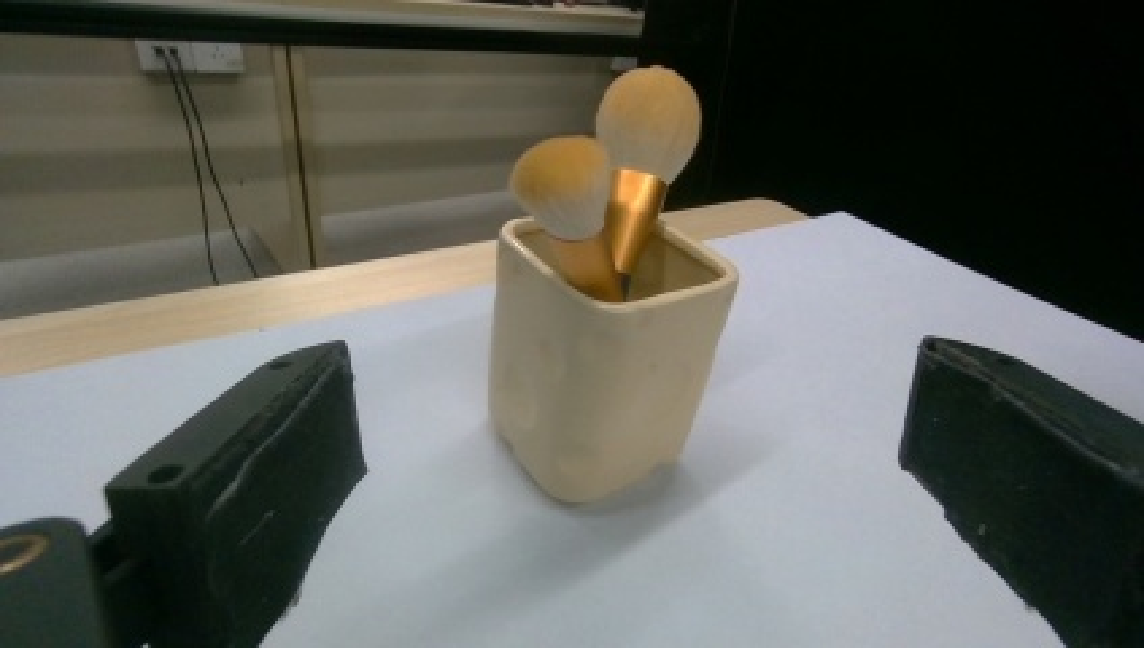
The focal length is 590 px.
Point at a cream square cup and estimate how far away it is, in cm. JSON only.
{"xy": [597, 365], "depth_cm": 21.5}
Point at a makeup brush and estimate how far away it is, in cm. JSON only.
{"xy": [562, 171], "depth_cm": 17.0}
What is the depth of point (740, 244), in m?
0.54
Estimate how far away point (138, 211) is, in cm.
117.2
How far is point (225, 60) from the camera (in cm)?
113.4
